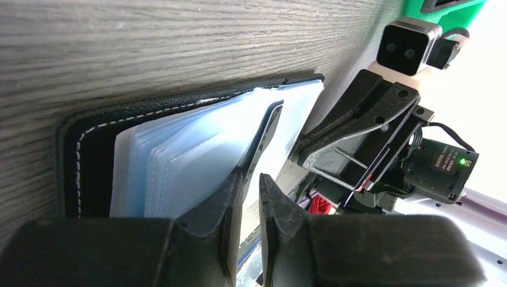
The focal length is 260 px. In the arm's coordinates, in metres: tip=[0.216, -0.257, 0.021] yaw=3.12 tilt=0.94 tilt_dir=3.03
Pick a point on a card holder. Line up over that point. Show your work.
Card holder: at (90, 128)
Going straight down, the gripper lands at: (246, 174)
Gap right in the picture ~ -0.050 m
Gap up in the picture ~ 0.086 m
Picture right, in the arm's axes = (cos(yaw), sin(yaw)) = (cos(3.12), sin(3.12)) = (-1.000, 0.022)
Picture up, in the arm's axes = (-sin(yaw), cos(yaw)) = (-0.022, -1.000)
Move = gap right * picture right + gap up * picture up = -0.050 * (-1.000, 0.022) + 0.086 * (-0.022, -1.000) = (0.048, -0.087) m
Target = tip + move = (0.216, -0.257) + (0.048, -0.087) = (0.264, -0.344) m
Distance to move = sqrt(0.048**2 + (-0.087)**2) = 0.099 m
Lined up before the move (within 0.02 m)? 0.099 >= 0.02, so no
